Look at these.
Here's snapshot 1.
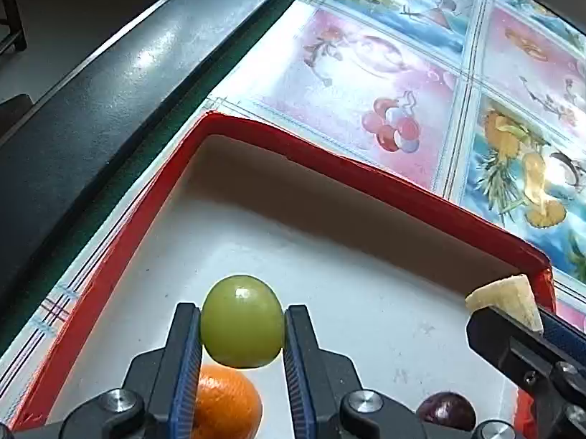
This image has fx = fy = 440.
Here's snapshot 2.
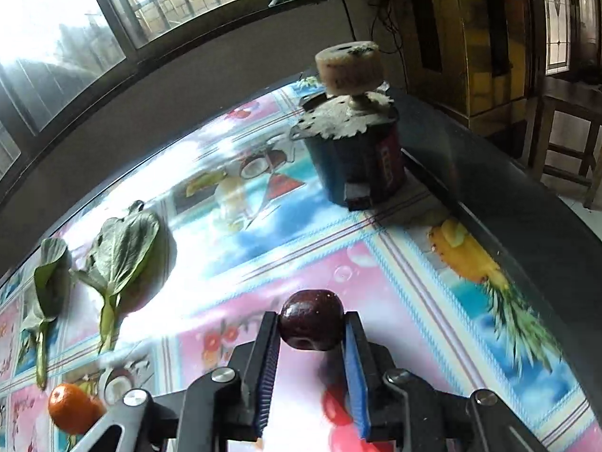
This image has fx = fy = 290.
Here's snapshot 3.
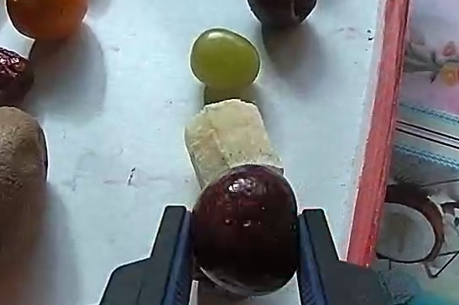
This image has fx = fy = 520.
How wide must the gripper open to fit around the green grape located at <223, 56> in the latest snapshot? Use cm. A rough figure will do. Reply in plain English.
Close to 3 cm.
